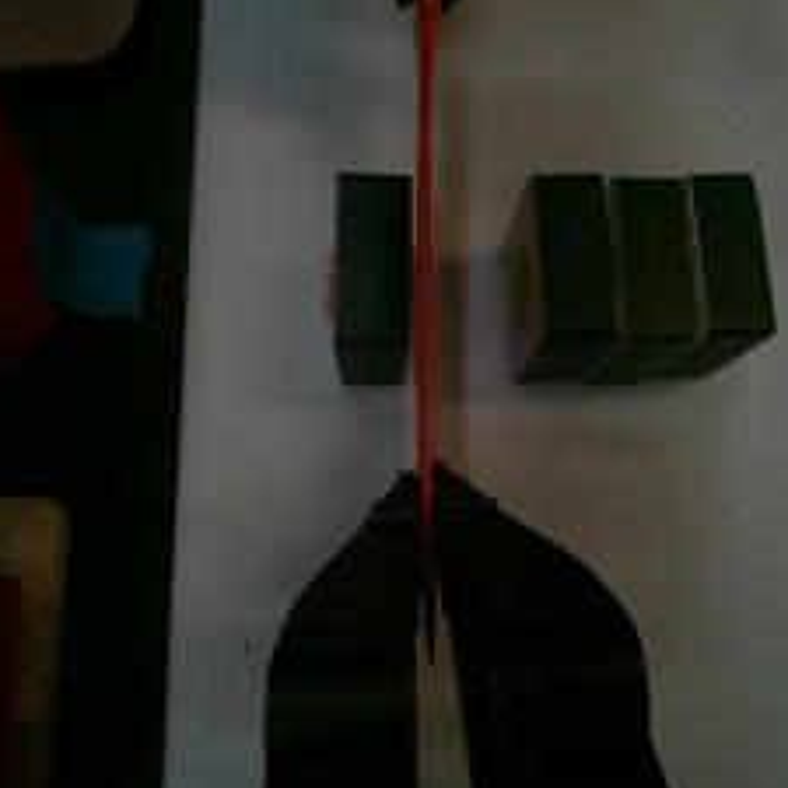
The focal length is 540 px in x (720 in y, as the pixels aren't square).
Input: Is the breadth of the single block smaller than 0.04 m? True or false?
Output: true
Input: Estimate the real-world distance between the single block near (x=372, y=281) and the dark green sushi roll near (x=642, y=274). Tell me briefly.
Output: About 0.062 m apart.
